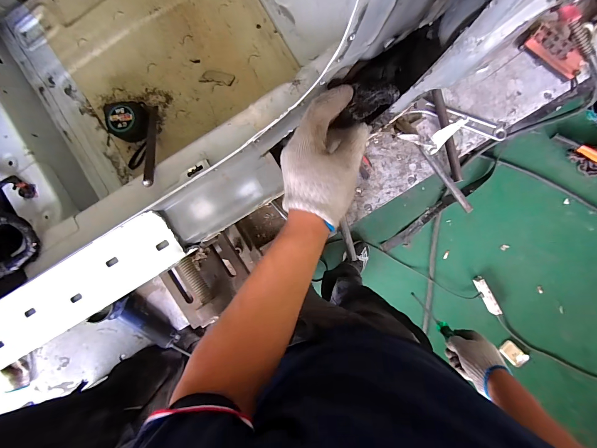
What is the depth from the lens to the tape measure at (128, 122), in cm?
52.2
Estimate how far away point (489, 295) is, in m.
1.320
